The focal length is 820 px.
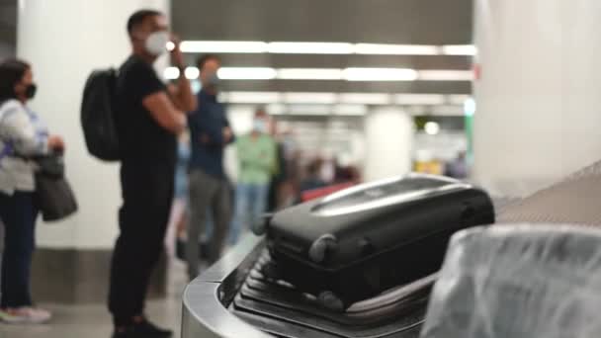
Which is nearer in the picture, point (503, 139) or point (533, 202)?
point (533, 202)

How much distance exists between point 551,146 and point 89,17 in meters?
2.95

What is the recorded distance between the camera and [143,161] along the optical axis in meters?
3.67

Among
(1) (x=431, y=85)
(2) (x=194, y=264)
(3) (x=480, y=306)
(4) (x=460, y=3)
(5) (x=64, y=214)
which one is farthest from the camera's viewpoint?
(1) (x=431, y=85)

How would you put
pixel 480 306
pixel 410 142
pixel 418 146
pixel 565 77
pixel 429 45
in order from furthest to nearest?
pixel 418 146 → pixel 410 142 → pixel 429 45 → pixel 565 77 → pixel 480 306

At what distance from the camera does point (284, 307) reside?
7.34 ft

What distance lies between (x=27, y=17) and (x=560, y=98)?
3262 mm

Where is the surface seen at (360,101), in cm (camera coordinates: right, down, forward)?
(192, -217, 2623)

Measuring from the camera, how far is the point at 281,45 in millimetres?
15492

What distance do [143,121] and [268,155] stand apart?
5.81m

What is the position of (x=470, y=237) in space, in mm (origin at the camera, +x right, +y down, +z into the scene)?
(241, 98, 1164)

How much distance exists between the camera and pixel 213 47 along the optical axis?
15.9 metres

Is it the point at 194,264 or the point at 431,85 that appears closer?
the point at 194,264

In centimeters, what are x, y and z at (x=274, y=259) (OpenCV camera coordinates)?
(-8, 29, 258)

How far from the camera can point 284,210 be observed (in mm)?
2705

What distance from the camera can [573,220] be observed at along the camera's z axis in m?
1.87

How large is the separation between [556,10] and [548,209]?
1.68 meters

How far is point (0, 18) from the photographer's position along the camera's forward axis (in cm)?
920

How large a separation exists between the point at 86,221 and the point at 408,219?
3.25 metres

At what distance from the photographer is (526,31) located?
4012 mm

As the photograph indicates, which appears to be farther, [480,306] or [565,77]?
[565,77]

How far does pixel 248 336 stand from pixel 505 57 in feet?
10.6

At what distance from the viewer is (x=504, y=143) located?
447 cm
